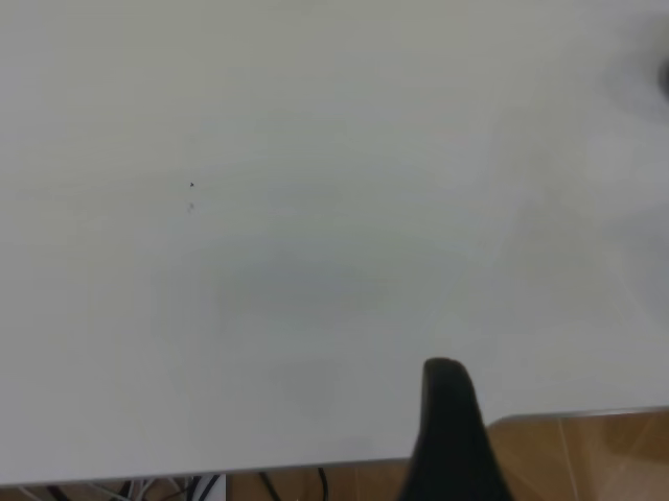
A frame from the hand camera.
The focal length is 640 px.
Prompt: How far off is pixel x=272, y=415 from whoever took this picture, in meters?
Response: 0.466

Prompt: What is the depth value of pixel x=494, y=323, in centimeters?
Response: 49.9

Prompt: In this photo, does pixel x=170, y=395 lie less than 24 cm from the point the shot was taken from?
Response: Nope.

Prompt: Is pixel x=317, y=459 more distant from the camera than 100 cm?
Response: Nope.

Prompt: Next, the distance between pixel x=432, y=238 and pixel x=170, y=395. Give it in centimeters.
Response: 23.9

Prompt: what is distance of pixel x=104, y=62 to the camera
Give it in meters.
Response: 0.600

